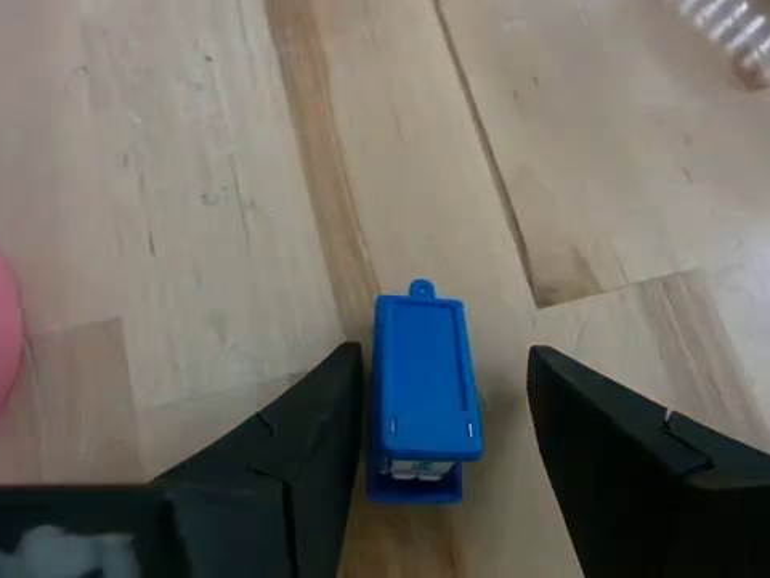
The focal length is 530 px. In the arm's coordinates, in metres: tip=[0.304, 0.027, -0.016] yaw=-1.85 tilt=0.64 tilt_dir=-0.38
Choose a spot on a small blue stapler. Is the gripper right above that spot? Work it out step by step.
Small blue stapler: at (419, 394)
Spot straight below the gripper: (459, 377)
Gap right in the picture ≈ -0.010 m
Gap up in the picture ≈ -0.005 m
Picture right, in the arm's axes = (cos(yaw), sin(yaw)) = (cos(-1.85), sin(-1.85)) = (-0.276, -0.961)
Picture up, in the arm's axes = (-sin(yaw), cos(yaw)) = (0.961, -0.276)
Move = gap right × picture right + gap up × picture up = -0.010 × (-0.276, -0.961) + (-0.005) × (0.961, -0.276) = (-0.002, 0.011) m
Goal = tip + move = (0.304, 0.027) + (-0.002, 0.011) = (0.302, 0.038) m
Length of the move = √((-0.002)² + 0.011²) = 0.011 m
Lined up (within 0.02 m)? 0.011 < 0.02, so yes
